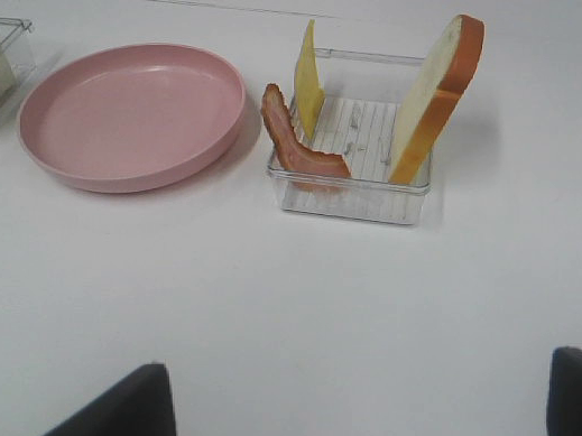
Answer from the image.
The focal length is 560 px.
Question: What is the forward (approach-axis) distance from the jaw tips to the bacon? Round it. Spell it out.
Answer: thirty-six centimetres

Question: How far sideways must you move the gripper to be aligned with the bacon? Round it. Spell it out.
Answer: left: four centimetres

